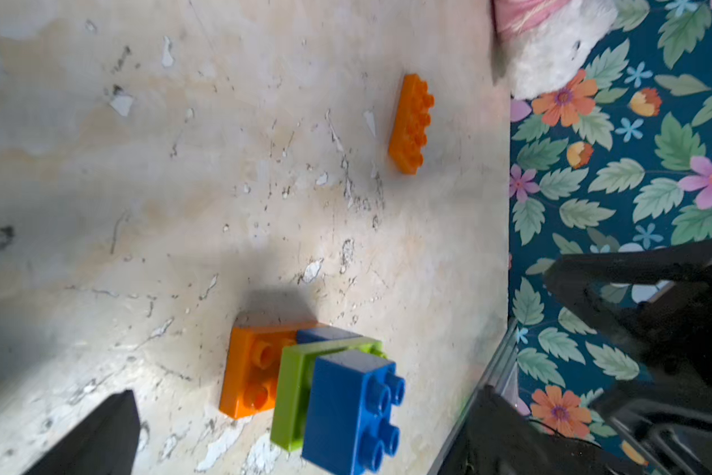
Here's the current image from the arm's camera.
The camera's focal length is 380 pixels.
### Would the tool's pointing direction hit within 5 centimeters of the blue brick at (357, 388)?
yep

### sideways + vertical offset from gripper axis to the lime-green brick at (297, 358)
left 0.5 centimeters and down 2.4 centimeters

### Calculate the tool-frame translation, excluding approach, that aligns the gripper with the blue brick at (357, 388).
right 1.5 centimeters and down 2.1 centimeters

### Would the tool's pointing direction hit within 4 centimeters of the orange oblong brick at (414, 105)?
nope

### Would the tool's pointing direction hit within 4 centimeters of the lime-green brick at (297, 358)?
yep

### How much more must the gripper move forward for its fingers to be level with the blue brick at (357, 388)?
around 2.2 centimeters

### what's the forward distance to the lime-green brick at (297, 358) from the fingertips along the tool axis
around 3.7 centimeters

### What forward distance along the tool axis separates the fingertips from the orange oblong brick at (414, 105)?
around 21.1 centimeters

